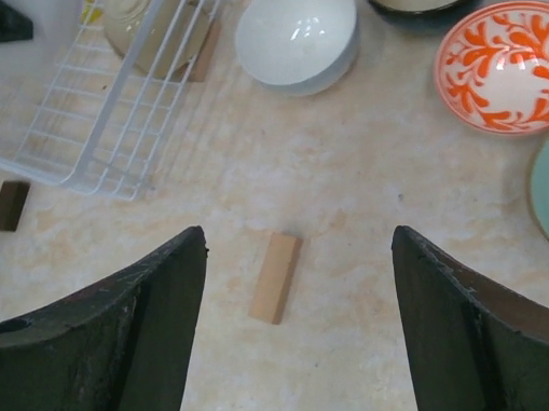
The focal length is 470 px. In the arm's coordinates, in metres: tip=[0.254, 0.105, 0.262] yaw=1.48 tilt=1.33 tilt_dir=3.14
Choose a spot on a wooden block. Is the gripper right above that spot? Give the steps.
Wooden block: at (271, 293)
Where the gripper would land: (414, 326)
Error right in the image ≈ -0.114 m
Error up in the image ≈ 0.030 m
Image right, in the arm's axes = (cos(yaw), sin(yaw)) = (cos(1.48), sin(1.48)) = (0.091, 0.996)
Image up, in the arm's axes = (-sin(yaw), cos(yaw)) = (-0.996, 0.091)
Move = error right * image right + error up * image up = -0.114 * (0.091, 0.996) + 0.030 * (-0.996, 0.091) = (-0.040, -0.111) m
Goal = tip + move = (0.254, 0.105) + (-0.040, -0.111) = (0.214, -0.006) m
Distance to move = sqrt((-0.040)^2 + (-0.111)^2) = 0.118 m
Lined up (within 0.02 m)? 0.118 >= 0.02, so no
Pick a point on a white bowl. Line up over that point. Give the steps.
White bowl: at (296, 37)
Where the gripper would land: (414, 326)
Error right in the image ≈ -0.084 m
Error up in the image ≈ 0.275 m
Image right, in the arm's axes = (cos(yaw), sin(yaw)) = (cos(1.48), sin(1.48)) = (0.091, 0.996)
Image up, in the arm's axes = (-sin(yaw), cos(yaw)) = (-0.996, 0.091)
Move = error right * image right + error up * image up = -0.084 * (0.091, 0.996) + 0.275 * (-0.996, 0.091) = (-0.282, -0.059) m
Goal = tip + move = (0.254, 0.105) + (-0.282, -0.059) = (-0.028, 0.046) m
Distance to move = sqrt((-0.282)^2 + (-0.059)^2) = 0.288 m
Lined up already (within 0.02 m)? 0.288 >= 0.02, so no
